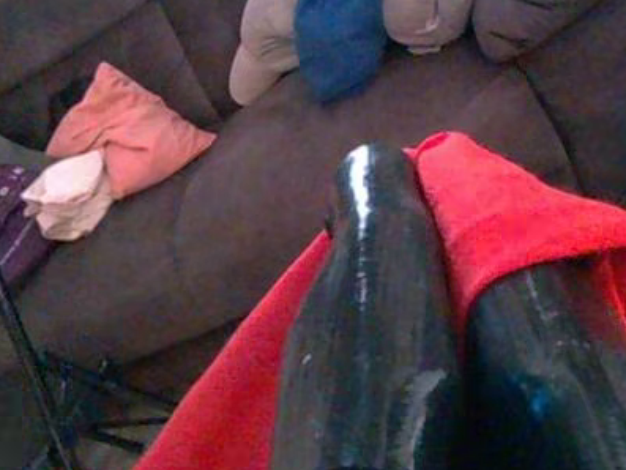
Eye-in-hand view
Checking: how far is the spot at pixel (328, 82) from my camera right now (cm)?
95.4 centimeters
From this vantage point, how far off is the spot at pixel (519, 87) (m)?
0.823 meters
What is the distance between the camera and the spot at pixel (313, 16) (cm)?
92.3 centimeters
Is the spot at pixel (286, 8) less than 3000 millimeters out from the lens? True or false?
true
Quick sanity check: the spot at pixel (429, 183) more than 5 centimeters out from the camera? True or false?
true
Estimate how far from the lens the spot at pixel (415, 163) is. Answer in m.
0.089 meters
